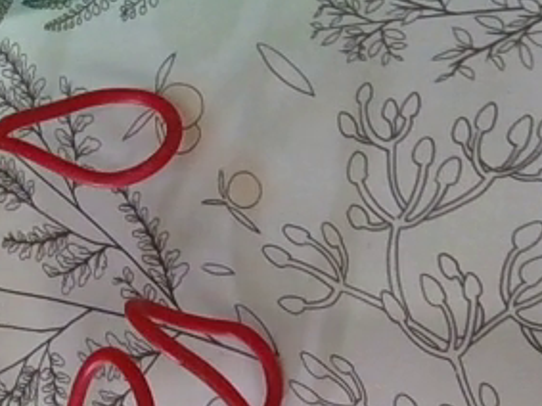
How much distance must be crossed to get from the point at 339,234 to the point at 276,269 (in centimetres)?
1.3

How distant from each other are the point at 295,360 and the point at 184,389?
0.02m

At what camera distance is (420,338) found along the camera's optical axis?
12.8cm

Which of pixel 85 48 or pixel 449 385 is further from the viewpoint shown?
pixel 85 48

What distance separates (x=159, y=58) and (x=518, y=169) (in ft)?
0.22

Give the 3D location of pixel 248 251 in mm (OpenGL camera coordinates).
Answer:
(-4, -9, -138)

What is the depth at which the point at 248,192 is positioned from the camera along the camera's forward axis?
0.14m

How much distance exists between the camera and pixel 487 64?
12.2 cm

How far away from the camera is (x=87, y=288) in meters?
0.15

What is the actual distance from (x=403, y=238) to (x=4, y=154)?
86 mm

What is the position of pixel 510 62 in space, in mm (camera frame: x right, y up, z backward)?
(38, 22, -121)

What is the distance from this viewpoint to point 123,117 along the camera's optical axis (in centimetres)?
14.6

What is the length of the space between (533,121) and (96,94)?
0.08m

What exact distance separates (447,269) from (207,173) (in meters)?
0.05

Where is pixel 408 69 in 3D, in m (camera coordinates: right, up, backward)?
(0.023, 0.022, -0.126)

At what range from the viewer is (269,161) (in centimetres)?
13.6

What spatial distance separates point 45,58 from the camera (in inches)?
5.96

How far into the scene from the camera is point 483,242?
0.12 metres

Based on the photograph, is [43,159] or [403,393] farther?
[43,159]

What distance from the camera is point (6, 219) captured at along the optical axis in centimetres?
15.7

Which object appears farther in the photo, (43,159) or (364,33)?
(43,159)
